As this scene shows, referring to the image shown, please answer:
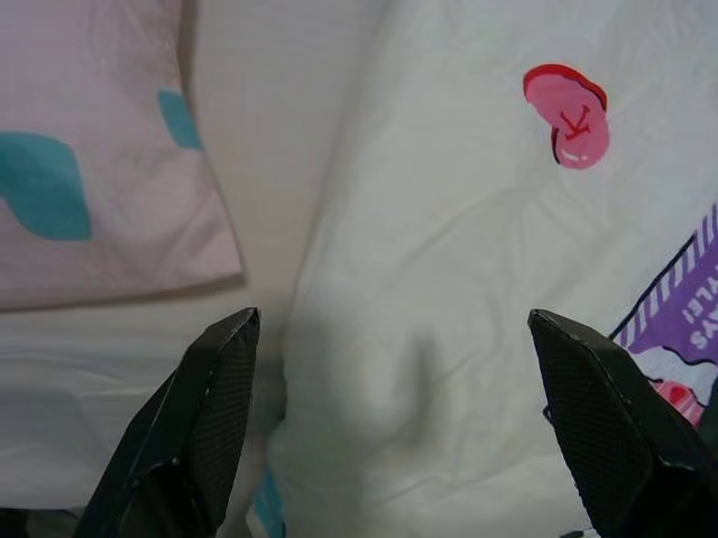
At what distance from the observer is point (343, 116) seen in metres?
0.315

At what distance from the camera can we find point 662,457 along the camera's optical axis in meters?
0.065

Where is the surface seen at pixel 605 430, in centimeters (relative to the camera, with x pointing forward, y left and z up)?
(7.8, -4.3, -2.9)

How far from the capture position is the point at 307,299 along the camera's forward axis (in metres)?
0.252

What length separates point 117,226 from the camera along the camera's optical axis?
21.0 centimetres

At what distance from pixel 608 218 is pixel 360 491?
0.213m

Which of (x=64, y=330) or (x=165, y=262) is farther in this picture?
(x=64, y=330)

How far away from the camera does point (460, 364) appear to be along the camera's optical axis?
238 millimetres

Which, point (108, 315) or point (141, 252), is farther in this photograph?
point (108, 315)

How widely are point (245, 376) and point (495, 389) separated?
6.99 inches

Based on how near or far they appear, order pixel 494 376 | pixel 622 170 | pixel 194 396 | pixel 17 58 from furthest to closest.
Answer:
pixel 622 170 → pixel 494 376 → pixel 17 58 → pixel 194 396

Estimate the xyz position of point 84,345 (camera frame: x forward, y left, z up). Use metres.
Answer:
(0.270, 0.168, -0.050)

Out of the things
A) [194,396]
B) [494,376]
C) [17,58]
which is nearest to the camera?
[194,396]

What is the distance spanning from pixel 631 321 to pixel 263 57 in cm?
29.9

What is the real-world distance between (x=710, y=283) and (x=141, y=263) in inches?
12.40

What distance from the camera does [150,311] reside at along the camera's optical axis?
26.8 centimetres

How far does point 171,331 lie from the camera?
26.7 cm

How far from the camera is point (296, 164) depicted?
29.6cm

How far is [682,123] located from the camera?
11.61 inches

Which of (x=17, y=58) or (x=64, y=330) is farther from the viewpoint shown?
(x=64, y=330)

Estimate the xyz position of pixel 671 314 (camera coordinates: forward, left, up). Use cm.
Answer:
(25.1, -17.5, -2.9)

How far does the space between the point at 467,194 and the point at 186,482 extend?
0.224 m

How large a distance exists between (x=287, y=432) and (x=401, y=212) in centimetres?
14.1
